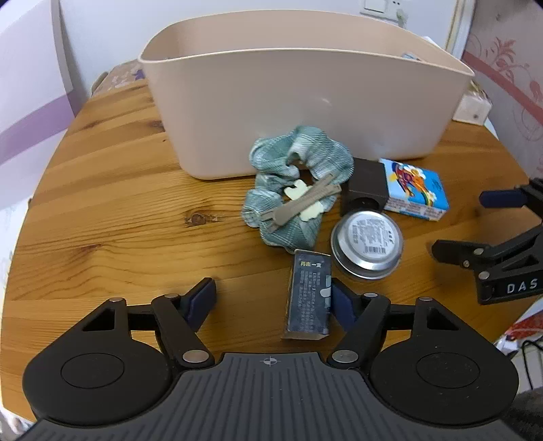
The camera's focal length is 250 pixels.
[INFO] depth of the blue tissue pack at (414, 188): 18.8 cm
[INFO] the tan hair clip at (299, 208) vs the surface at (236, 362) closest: the surface at (236, 362)
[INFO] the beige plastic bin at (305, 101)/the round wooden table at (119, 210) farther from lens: the round wooden table
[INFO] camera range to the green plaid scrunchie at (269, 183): 17.6 cm
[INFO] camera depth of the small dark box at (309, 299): 12.8 cm
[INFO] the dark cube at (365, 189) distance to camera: 17.5 cm
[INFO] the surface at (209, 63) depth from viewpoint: 11.9 cm
